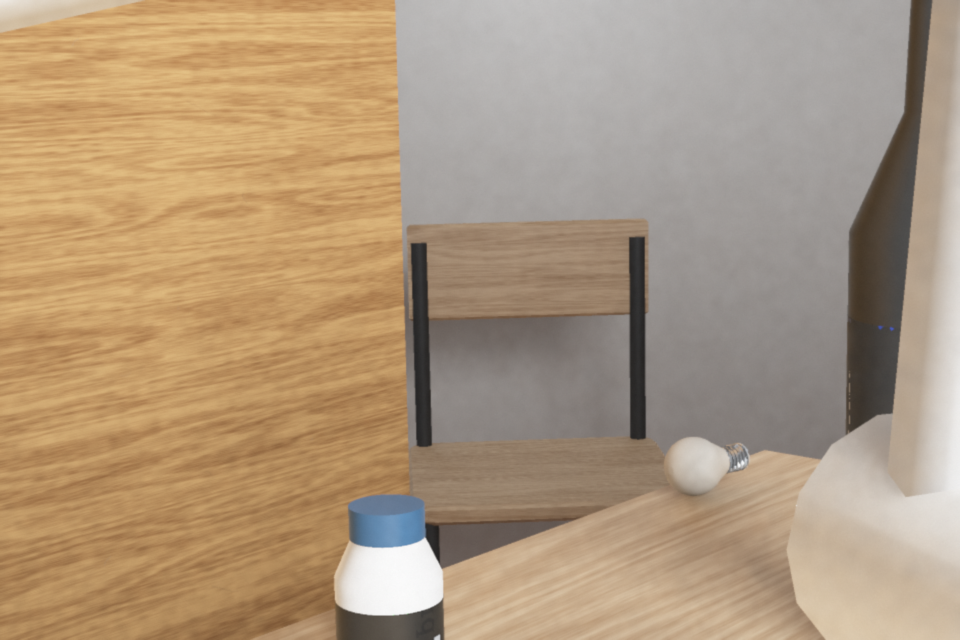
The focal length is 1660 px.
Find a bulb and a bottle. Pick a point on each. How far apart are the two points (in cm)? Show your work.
Bulb: at (702, 464), depth ≈ 97.4 cm
Bottle: at (388, 574), depth ≈ 63.7 cm
Offset across the image ≈ 16.6 cm
Depth offset = 97.4 - 63.7 = 33.7 cm
Straight-line distance = √(offset across the image² + depth offset²) = √(16.6² + 33.7²) = 37.6 cm
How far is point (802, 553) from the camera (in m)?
0.498
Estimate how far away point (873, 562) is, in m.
0.466
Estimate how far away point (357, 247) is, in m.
1.271
